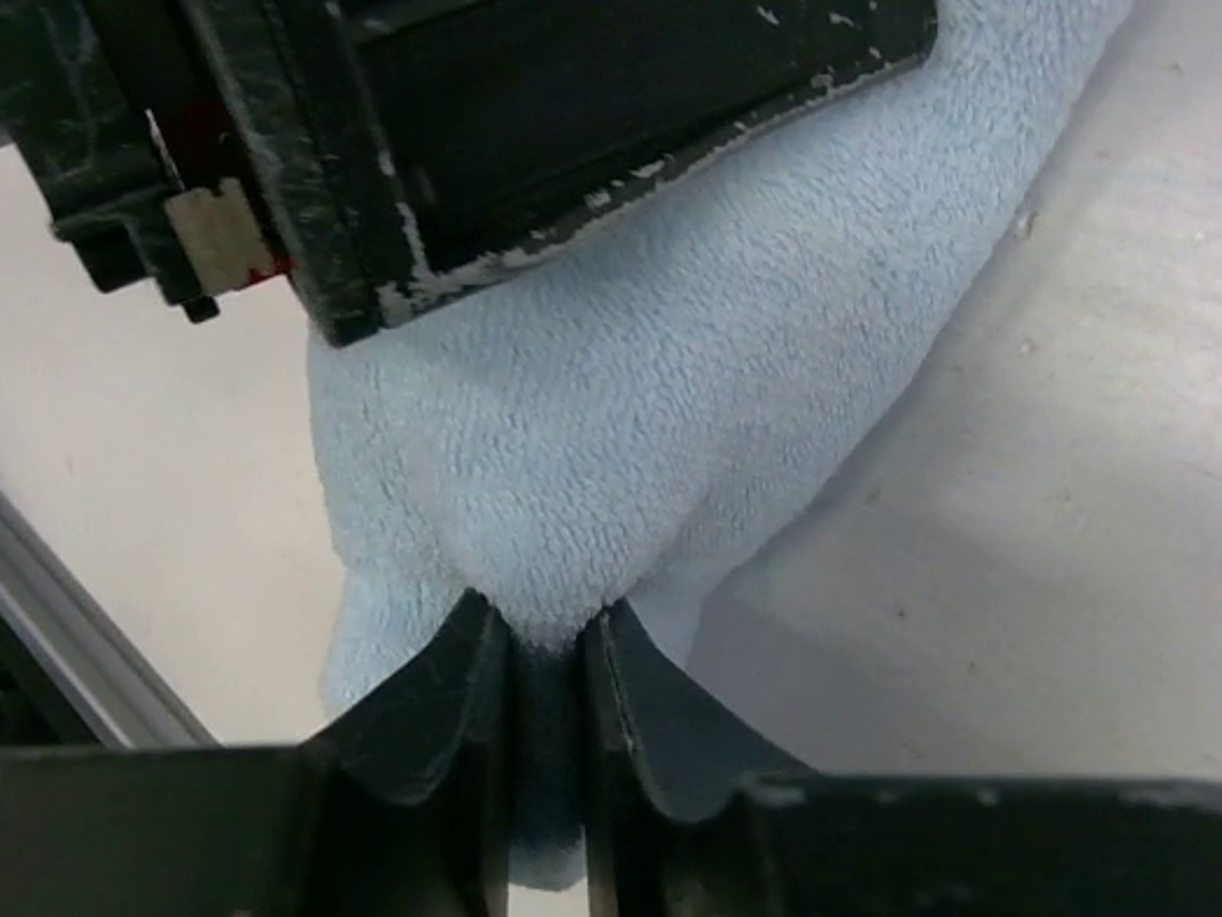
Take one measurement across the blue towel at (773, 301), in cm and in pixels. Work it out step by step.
Physical size: about 14.0 cm
Opposite edges: (338, 621), (1092, 68)
Size in pixels = sqrt((1092 - 338)^2 + (621 - 68)^2) = 935 px
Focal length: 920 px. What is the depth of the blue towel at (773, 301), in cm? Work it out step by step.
Distance from the camera = focal length * physical size / size in pixels = 920 * 14.0 / 935 = 13.8 cm
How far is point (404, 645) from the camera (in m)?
0.143
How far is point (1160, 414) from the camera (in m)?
0.133
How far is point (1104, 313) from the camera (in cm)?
13.6
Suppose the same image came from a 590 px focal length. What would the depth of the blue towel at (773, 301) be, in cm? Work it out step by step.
Distance from the camera = focal length * physical size / size in pixels = 590 * 14.0 / 935 = 8.8 cm
